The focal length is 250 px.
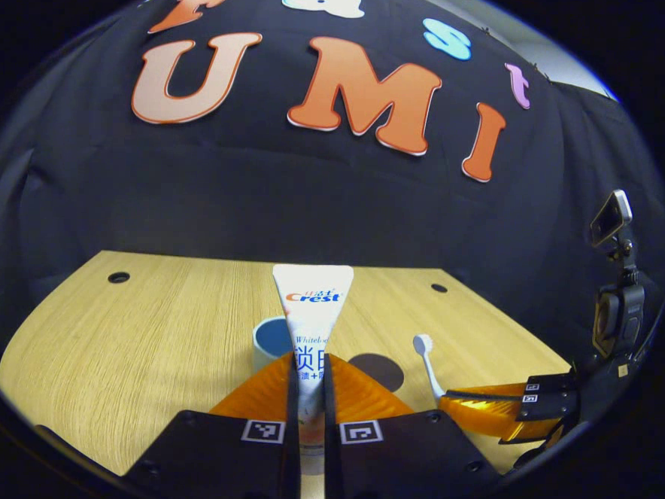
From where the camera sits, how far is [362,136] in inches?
21.74

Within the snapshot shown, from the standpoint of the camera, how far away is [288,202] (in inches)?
23.15

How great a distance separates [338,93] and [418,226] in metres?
0.488

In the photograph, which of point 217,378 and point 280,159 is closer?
point 217,378

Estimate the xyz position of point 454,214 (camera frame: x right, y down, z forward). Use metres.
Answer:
(0.413, -0.131, 0.729)

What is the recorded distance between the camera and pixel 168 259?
54.9 centimetres

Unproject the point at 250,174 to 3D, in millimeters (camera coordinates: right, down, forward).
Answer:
(-194, -206, 531)

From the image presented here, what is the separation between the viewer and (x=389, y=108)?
52.2 cm

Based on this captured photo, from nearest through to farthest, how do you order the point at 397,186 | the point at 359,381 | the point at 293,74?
the point at 359,381 → the point at 293,74 → the point at 397,186

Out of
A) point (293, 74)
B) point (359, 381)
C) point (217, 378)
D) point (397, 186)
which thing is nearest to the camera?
point (359, 381)

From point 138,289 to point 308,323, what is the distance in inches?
18.86

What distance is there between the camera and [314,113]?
1.615ft

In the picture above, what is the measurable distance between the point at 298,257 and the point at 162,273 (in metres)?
0.371

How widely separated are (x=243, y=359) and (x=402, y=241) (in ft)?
1.917

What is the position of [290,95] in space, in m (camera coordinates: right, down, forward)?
(-0.086, -0.420, 0.459)

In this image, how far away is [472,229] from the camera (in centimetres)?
77.8

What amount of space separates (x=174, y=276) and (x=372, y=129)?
645 mm

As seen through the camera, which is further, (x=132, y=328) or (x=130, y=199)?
(x=130, y=199)

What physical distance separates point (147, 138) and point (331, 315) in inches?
25.41

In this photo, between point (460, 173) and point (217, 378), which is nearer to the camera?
point (217, 378)

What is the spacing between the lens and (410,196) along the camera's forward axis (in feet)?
2.155

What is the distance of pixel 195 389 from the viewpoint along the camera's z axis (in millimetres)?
218

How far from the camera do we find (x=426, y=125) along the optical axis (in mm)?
557
